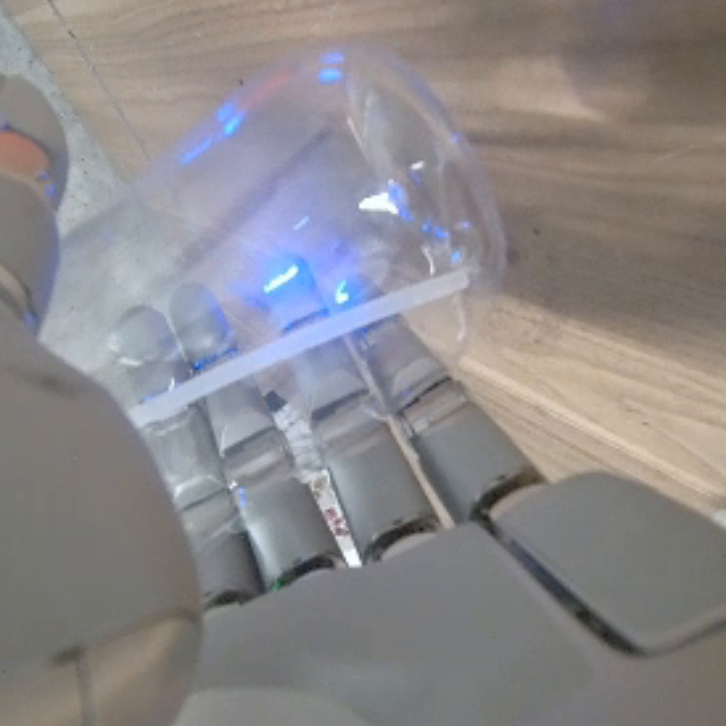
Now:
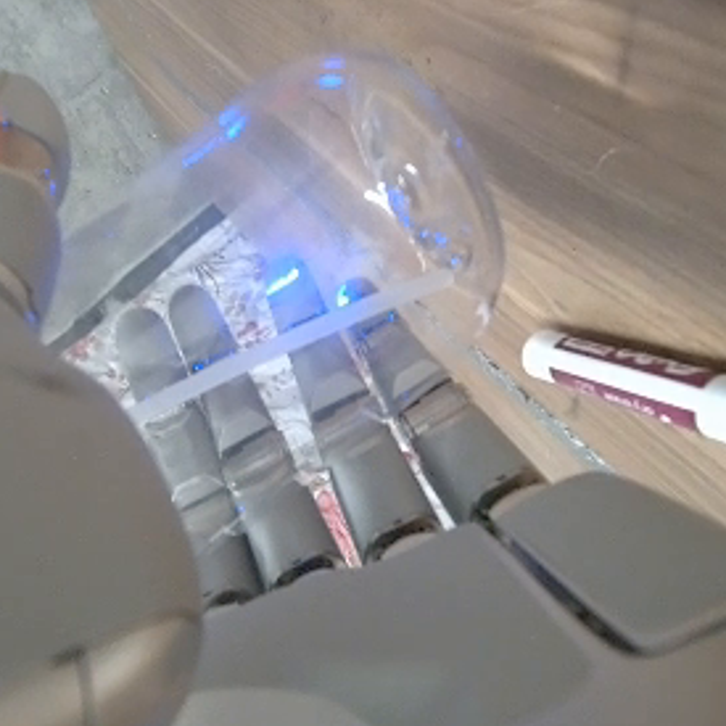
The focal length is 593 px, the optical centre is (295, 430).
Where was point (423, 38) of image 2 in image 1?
[529, 209]
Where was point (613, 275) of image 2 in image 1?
out of view
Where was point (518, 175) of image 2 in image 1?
[670, 334]
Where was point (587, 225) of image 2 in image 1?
out of view
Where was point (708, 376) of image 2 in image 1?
out of view
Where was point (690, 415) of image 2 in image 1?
out of view
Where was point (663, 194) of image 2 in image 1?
out of view
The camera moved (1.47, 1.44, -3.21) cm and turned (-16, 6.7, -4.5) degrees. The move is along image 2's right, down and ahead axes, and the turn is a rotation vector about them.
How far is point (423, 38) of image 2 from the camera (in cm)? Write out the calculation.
In image 1: (529, 209)
Lens distortion: small, but non-square pixels can throw off triangulation
Estimated depth ≈ 19.4 cm
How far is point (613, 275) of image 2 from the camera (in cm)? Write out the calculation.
In image 1: out of view, so can't triangulate
Estimated depth ≈ 18.6 cm
